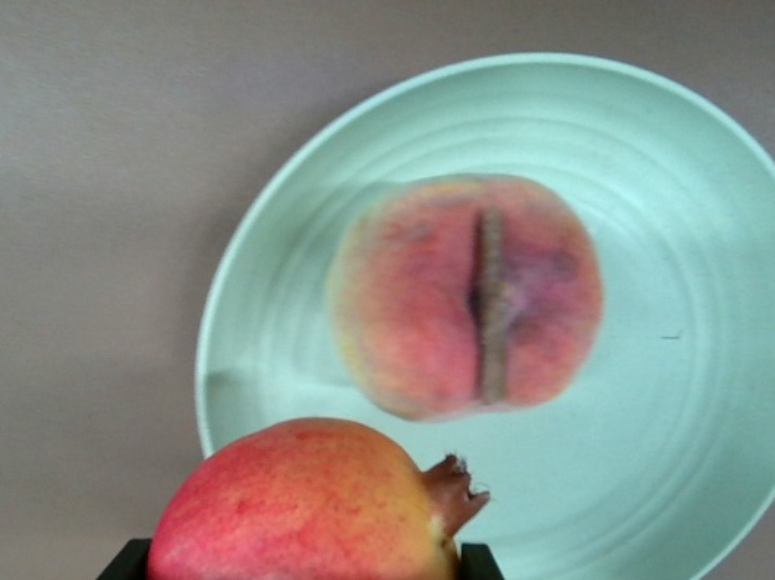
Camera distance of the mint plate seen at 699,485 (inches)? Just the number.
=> 9
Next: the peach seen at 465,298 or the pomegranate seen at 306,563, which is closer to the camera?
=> pomegranate
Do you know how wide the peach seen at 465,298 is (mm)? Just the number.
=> 74
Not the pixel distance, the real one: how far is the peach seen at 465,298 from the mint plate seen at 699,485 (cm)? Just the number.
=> 16
